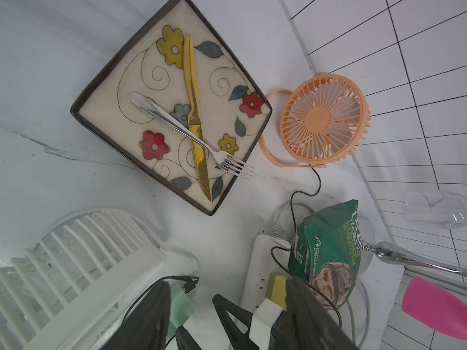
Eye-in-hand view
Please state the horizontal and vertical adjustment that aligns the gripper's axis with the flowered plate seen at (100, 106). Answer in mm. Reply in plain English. The in-plane displacement from the gripper axis to the flowered plate seen at (100, 106) amounts to 129 mm left and 52 mm up.
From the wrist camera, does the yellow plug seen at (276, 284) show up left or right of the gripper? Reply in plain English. To bring the tool in line with the yellow plug seen at (276, 284), nudge it right.
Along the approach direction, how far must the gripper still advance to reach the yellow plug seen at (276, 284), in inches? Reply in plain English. Only counting the approach direction, the yellow plug seen at (276, 284) is forward of the fingertip plane by 5.8 in.
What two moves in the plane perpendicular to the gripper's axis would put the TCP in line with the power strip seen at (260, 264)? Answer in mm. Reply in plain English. The sideways and vertical offset from the gripper's axis to the power strip seen at (260, 264) is 77 mm right and 193 mm down.
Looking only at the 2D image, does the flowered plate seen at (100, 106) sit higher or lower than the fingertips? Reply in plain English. The flowered plate seen at (100, 106) is higher in the 2D image.
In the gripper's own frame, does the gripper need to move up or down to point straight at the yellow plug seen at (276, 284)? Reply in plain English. In gripper coordinates, pointing straight at the yellow plug seen at (276, 284) requires the gripper to move down.
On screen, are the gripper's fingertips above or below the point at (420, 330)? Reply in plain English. The gripper's fingertips appear above the point at (420, 330) in the image.
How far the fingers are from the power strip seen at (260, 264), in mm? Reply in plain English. The Euclidean distance from the gripper fingertips to the power strip seen at (260, 264) is 270 mm.
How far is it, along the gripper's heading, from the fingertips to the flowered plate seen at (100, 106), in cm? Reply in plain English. Only counting the approach direction, the flowered plate seen at (100, 106) is forward of the fingertip plane by 16.7 cm.
